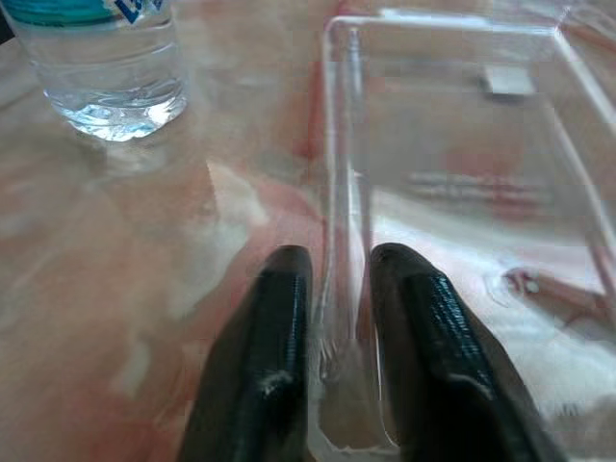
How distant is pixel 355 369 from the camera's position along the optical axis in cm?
9.5

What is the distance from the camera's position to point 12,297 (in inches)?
4.39

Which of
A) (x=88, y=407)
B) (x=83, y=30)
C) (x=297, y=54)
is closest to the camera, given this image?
(x=88, y=407)

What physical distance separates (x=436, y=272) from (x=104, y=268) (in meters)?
0.097

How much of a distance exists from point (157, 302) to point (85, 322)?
0.064ft

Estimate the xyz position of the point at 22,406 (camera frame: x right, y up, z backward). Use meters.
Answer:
(-0.070, -0.044, -0.094)

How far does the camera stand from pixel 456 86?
18.1 cm

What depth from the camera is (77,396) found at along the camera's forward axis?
0.096m

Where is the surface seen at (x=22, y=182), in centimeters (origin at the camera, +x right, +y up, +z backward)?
(-10.3, 1.5, -13.9)

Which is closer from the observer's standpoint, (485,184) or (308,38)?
(485,184)

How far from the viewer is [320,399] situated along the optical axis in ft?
0.301

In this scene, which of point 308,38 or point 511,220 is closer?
point 511,220

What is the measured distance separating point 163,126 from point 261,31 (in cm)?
8.6

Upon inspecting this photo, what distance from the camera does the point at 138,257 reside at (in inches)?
4.75

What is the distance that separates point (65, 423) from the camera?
0.301ft

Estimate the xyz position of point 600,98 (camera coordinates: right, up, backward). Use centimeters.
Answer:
(13.1, 5.7, -17.6)

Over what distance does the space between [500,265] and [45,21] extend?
0.156 metres

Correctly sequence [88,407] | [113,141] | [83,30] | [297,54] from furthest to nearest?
[297,54] → [113,141] → [83,30] → [88,407]

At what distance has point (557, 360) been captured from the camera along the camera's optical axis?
0.340 ft

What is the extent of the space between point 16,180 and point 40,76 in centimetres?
4.0

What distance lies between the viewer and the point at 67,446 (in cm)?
8.9

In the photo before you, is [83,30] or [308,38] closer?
[83,30]

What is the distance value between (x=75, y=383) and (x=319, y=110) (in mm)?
129
